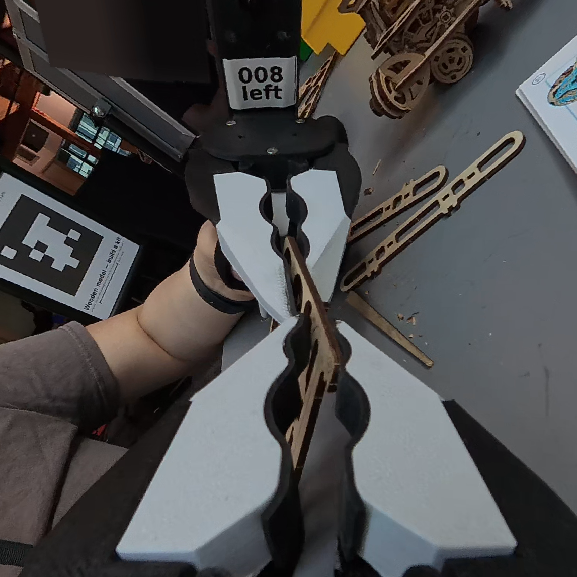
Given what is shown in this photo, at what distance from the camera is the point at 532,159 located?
0.194m

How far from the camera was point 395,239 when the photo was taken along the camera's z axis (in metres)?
0.251

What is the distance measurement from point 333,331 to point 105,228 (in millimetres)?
918

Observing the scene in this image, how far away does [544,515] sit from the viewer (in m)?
0.060

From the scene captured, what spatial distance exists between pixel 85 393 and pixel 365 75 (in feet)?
1.409

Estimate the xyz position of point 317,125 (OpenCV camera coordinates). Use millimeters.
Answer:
(19, -93, 258)

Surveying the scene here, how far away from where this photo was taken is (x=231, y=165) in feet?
0.759

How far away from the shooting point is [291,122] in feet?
0.849

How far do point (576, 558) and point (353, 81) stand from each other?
0.494 m

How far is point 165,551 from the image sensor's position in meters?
0.060

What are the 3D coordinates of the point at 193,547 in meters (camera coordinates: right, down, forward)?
(-0.015, 0.041, 0.060)

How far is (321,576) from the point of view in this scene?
0.165 meters

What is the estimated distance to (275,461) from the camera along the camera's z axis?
76 millimetres

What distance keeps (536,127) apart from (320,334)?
0.162m

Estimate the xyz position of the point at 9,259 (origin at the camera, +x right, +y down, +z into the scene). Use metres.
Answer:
(-0.503, -0.042, 0.811)

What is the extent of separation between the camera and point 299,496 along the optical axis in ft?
0.671
